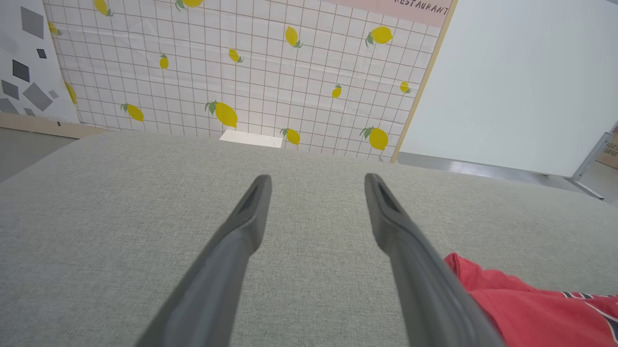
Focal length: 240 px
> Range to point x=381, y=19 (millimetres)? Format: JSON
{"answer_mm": 727}
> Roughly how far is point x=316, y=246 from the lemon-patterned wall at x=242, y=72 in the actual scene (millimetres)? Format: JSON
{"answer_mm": 743}
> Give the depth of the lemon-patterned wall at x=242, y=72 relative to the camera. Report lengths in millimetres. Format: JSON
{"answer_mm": 809}
